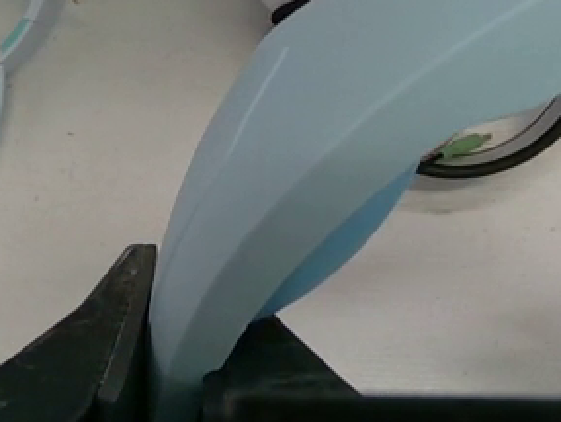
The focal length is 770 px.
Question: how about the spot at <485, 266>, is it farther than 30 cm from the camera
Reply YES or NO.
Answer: YES

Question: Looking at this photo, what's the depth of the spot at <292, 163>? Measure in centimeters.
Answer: 7.6 cm

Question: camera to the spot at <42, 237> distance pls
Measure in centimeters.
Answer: 43.8 cm

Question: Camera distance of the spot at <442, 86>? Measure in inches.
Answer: 2.7 in

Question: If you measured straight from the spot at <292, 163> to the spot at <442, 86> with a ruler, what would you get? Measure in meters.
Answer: 0.016 m

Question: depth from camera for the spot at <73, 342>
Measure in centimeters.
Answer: 9.4 cm

